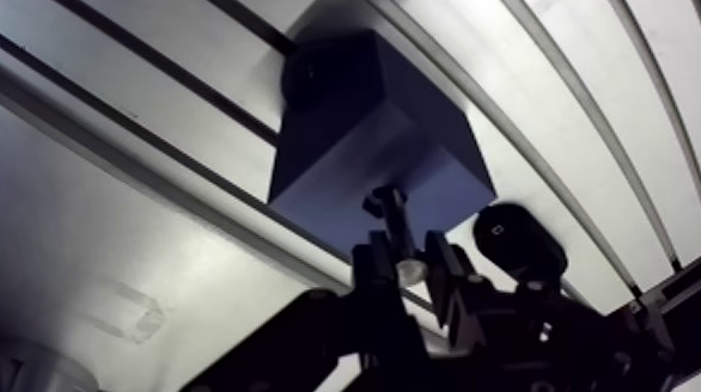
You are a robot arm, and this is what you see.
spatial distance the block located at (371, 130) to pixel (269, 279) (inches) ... 7.5
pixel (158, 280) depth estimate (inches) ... 13.1
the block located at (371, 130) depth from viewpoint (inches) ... 7.0
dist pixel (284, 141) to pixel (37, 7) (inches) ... 6.3
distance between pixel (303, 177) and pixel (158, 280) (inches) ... 8.2
